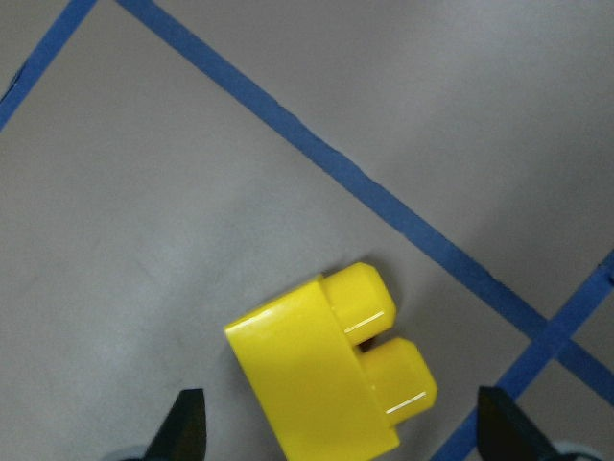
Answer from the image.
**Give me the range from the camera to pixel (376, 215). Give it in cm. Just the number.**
18.3

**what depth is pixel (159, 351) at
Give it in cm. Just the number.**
19.0

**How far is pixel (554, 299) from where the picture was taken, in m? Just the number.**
0.177

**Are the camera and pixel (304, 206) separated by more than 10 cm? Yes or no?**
yes

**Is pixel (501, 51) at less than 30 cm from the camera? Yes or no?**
yes

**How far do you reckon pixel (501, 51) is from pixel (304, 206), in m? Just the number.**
0.100

